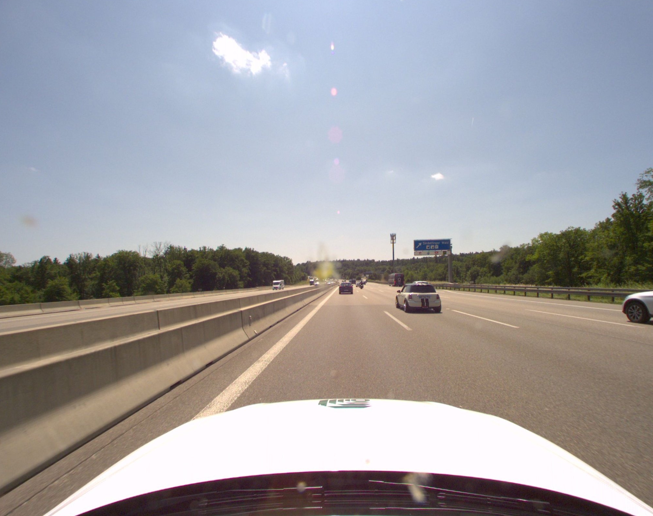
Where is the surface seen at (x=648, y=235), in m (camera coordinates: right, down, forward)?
(54.68, -3.71, 51.45)

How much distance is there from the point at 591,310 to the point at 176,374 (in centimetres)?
1843

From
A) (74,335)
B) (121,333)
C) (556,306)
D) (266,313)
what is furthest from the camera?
(556,306)

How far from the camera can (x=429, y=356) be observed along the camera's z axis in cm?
616

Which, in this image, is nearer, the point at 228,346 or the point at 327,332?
the point at 228,346

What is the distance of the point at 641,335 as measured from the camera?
8.06 meters

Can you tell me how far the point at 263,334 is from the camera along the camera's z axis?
9.34 m

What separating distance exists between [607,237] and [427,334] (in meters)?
78.6

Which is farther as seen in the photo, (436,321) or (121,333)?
(436,321)

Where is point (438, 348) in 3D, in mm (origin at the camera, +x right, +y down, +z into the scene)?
(2530, 2016, 6878)

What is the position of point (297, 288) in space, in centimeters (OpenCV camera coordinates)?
(-282, 304, 3067)

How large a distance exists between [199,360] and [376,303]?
1651cm

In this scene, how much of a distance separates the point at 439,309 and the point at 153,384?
38.1ft

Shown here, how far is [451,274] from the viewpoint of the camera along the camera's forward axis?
5820 centimetres

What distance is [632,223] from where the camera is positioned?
54.5 m

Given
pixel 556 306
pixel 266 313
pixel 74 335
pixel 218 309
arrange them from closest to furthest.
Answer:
pixel 74 335 → pixel 266 313 → pixel 218 309 → pixel 556 306

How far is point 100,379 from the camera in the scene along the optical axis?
347 cm

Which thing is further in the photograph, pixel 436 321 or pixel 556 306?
pixel 556 306

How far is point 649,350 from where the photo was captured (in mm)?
6301

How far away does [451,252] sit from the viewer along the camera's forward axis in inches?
2273

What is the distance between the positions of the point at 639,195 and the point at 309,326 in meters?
71.7

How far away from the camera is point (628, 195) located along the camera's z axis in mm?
54831

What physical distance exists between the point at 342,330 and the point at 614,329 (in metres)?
8.37
